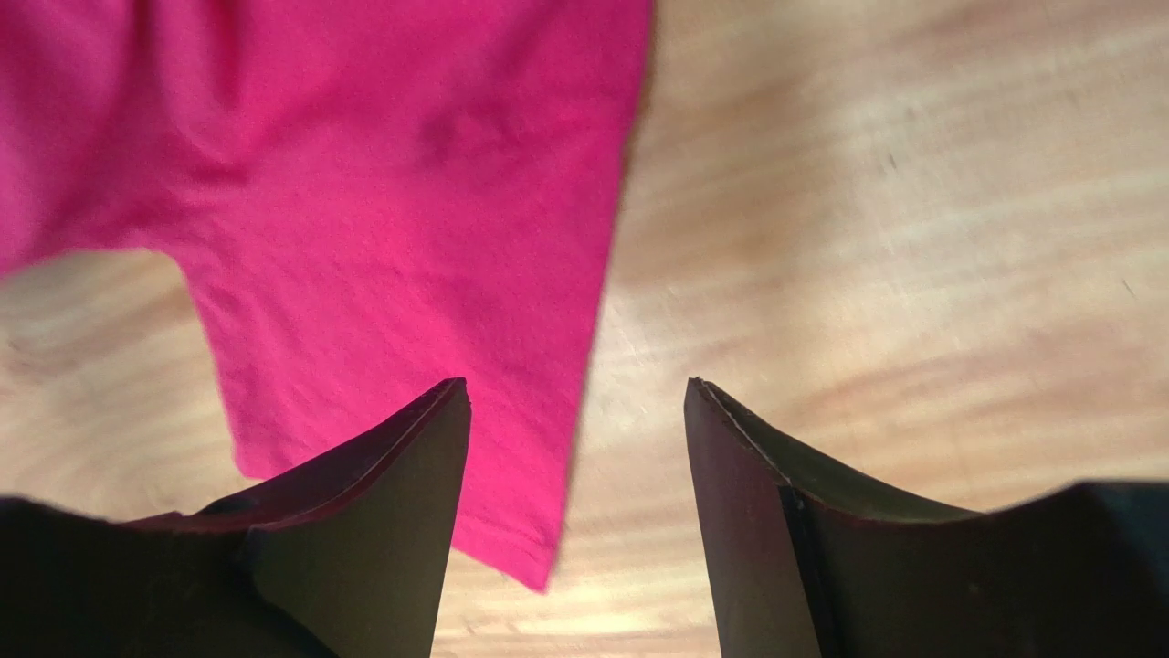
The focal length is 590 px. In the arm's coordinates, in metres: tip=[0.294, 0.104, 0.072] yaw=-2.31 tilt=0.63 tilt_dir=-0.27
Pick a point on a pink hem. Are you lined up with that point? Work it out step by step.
Pink hem: at (502, 551)
Where the gripper would land, going straight down: (630, 324)
Error right in the image ~ -0.055 m
Error up in the image ~ -0.110 m
Image right, in the arm's axes = (cos(yaw), sin(yaw)) = (cos(-2.31), sin(-2.31)) = (-0.674, -0.739)
Image up, in the arm's axes = (-sin(yaw), cos(yaw)) = (0.739, -0.674)
Move = error right * image right + error up * image up = -0.055 * (-0.674, -0.739) + (-0.110) * (0.739, -0.674) = (-0.044, 0.115) m
New position = tip + move = (0.294, 0.104) + (-0.044, 0.115) = (0.250, 0.219) m
Distance to move = sqrt((-0.044)**2 + 0.115**2) = 0.123 m
Lined up (within 0.02 m)? 0.123 >= 0.02, so no
